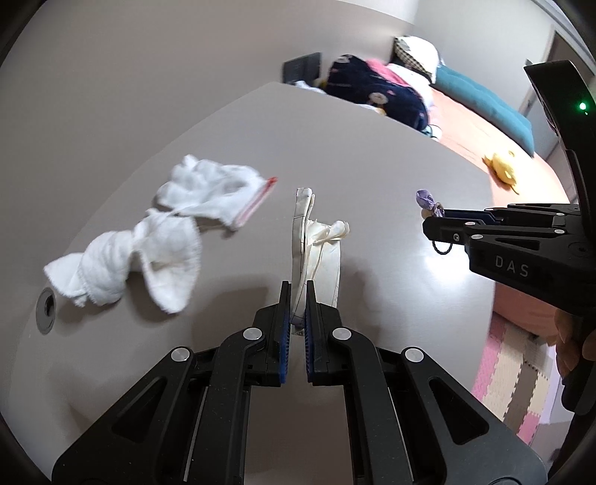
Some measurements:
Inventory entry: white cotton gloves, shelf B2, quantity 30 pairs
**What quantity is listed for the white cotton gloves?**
30 pairs

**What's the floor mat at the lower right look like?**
It has interlocking puzzle-style edges in pink, cream and brown.

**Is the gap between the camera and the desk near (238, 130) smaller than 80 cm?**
yes

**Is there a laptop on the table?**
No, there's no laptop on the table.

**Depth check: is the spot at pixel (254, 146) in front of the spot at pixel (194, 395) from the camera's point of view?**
no

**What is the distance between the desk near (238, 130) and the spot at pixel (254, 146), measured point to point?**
5.5 cm

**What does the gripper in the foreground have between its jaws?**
It's pinching a piece of off-white fabric.

